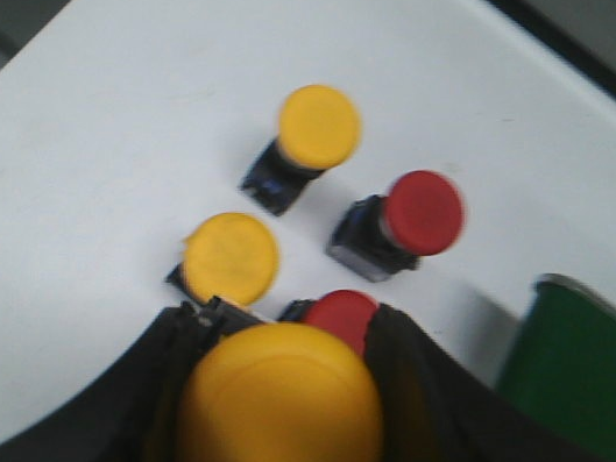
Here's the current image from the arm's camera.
The distance from the camera to point (597,192) is 0.376m.
Of point (490,204) and point (543,382), the one in front from the camera's view is point (543,382).
Measured from the camera, point (511,432) is 0.078m away.
Measured from the camera, point (375,2) is 0.359m away.
The distance from the camera to point (247,61) comes out to 0.325m.
The 3D distance between point (543,382) and point (597,192) comes to 0.173m.
In camera coordinates, point (413,165) has a depth of 0.342m.
The distance separating point (413,165) and point (490,204) is roughly 0.053m.
